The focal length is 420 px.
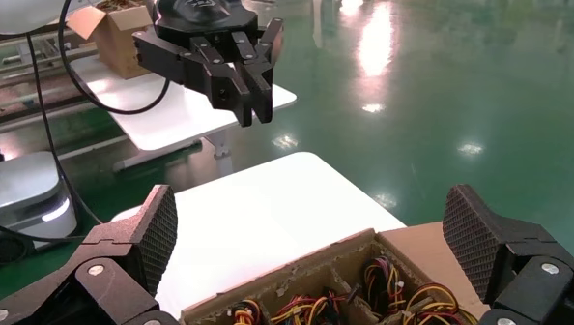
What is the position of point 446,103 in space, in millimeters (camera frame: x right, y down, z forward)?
(1053, -384, 2796)

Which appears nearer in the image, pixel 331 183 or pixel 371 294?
pixel 371 294

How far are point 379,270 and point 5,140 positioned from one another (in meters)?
2.850

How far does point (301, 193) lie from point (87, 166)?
175.8cm

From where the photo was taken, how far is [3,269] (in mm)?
1710

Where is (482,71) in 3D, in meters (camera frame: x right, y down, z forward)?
(1.487, -0.693, 3.229)

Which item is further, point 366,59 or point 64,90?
point 366,59

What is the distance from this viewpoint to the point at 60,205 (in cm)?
175.2

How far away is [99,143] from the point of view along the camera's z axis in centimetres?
238.4

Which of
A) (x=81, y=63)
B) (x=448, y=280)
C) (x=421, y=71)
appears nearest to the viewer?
(x=448, y=280)

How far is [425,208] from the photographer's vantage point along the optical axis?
1908mm

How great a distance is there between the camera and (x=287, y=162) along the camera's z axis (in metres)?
1.185

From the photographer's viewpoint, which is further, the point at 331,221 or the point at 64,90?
the point at 64,90

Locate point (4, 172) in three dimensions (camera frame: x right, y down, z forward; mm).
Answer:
(-1226, 44, 1796)

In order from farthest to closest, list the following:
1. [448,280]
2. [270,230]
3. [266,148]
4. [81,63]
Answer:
[266,148], [81,63], [270,230], [448,280]

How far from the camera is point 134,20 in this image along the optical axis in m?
1.627

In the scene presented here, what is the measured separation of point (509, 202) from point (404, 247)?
65.44 inches

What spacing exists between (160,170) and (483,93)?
218.6 cm

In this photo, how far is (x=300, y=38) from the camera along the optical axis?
4131mm

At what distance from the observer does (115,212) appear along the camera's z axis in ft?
6.572

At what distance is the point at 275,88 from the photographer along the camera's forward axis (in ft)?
5.310

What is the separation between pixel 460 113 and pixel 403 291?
2.443 m

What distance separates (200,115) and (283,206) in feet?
1.922
